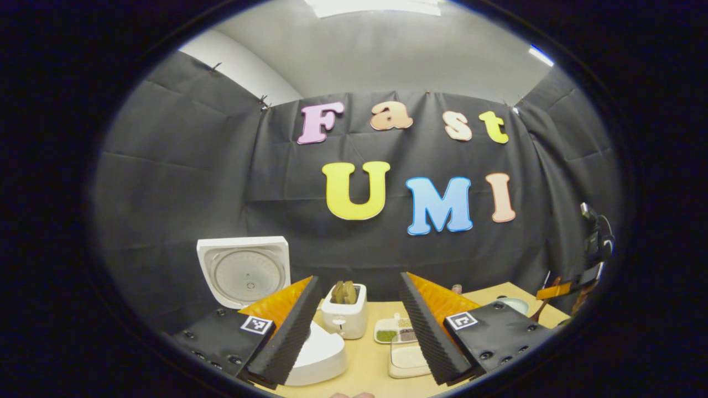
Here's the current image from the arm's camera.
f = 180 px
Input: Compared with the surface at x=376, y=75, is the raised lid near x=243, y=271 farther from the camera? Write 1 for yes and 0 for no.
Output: 0
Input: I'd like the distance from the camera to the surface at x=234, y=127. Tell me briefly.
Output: Its depth is about 0.844 metres.
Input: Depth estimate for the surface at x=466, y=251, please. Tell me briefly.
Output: That's 0.766 metres.
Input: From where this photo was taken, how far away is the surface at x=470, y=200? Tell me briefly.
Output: Somewhere near 0.797 metres.
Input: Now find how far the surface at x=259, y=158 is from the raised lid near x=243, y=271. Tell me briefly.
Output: Somewhere around 0.901 metres.
